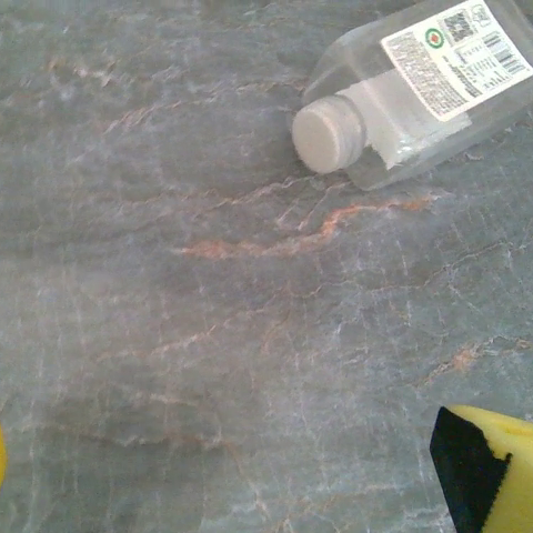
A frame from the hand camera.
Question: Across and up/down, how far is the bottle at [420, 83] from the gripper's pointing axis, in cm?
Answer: 11 right and 6 up

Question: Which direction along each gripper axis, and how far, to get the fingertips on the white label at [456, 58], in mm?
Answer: 139 right, 72 up and 214 forward

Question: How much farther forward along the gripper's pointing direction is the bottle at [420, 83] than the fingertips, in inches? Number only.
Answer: 8

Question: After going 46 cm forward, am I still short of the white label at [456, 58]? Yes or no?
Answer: No

